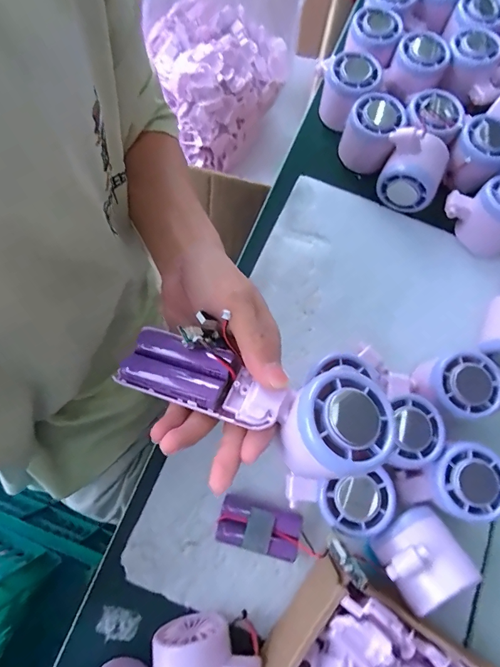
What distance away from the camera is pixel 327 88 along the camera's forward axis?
1.327 feet

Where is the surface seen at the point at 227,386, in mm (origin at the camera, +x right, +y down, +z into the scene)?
(-13, 32, 228)

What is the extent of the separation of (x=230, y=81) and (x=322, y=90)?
7.34 inches

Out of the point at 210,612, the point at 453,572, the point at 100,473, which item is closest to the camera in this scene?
the point at 453,572

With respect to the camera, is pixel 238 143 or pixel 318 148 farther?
pixel 238 143

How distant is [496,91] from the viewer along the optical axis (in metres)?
0.412

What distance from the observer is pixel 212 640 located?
26.8cm

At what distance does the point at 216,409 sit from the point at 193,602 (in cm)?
18.8

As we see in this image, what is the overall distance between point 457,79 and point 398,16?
9.4cm

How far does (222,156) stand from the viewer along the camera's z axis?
2.033 ft

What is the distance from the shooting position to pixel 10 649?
0.530 m

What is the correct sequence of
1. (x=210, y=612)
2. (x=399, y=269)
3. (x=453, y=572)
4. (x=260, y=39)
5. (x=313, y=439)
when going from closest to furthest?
(x=313, y=439) < (x=453, y=572) < (x=210, y=612) < (x=399, y=269) < (x=260, y=39)

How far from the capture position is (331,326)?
0.357m

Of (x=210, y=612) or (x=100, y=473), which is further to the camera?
(x=100, y=473)

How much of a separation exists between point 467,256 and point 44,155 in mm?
371

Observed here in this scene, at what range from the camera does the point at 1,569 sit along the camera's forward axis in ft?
1.730

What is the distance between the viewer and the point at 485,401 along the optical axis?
0.295 metres

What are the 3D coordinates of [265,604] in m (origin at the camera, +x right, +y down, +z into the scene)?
(0.012, 0.211, 0.296)

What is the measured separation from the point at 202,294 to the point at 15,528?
2.043ft

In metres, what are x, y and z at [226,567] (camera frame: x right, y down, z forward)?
(-0.019, 0.190, 0.309)

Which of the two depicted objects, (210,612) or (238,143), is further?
(238,143)

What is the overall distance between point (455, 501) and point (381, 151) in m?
0.324

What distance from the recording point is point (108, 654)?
29.5 cm
